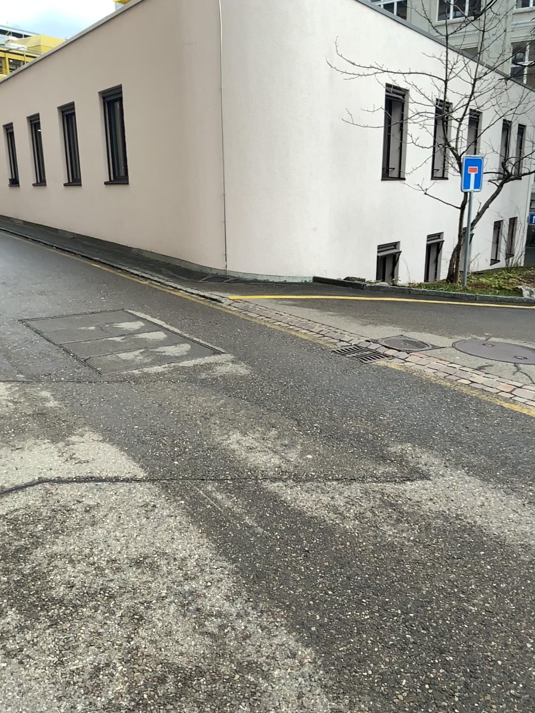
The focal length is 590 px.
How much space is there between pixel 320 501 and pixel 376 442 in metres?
0.83

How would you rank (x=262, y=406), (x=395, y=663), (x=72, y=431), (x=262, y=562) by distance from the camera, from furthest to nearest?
(x=262, y=406) > (x=72, y=431) > (x=262, y=562) > (x=395, y=663)

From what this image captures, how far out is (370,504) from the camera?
2.95 m

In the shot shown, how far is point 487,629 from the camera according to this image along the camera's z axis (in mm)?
2145

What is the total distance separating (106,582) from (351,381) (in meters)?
2.93

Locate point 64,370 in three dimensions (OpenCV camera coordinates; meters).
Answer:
(-1.64, 0.18, 4.80)

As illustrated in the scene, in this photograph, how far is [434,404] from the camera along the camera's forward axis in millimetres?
4391

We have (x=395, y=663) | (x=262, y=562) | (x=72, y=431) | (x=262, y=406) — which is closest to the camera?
(x=395, y=663)

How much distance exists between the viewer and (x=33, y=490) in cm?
297

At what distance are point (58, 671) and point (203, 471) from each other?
143 centimetres

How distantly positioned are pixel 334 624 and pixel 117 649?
760 millimetres

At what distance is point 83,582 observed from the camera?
2305 mm

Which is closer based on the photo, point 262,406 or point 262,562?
point 262,562

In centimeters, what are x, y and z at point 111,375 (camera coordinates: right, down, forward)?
(-123, 22, 471)

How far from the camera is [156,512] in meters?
2.81

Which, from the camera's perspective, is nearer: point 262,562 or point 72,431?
point 262,562

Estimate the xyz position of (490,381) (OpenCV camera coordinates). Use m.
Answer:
(1.87, 0.28, 4.97)

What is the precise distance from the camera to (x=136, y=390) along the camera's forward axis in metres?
4.41

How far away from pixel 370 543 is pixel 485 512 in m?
0.67

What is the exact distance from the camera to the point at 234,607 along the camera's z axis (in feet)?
7.22

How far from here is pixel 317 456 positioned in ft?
11.3

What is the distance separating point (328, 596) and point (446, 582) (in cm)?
50
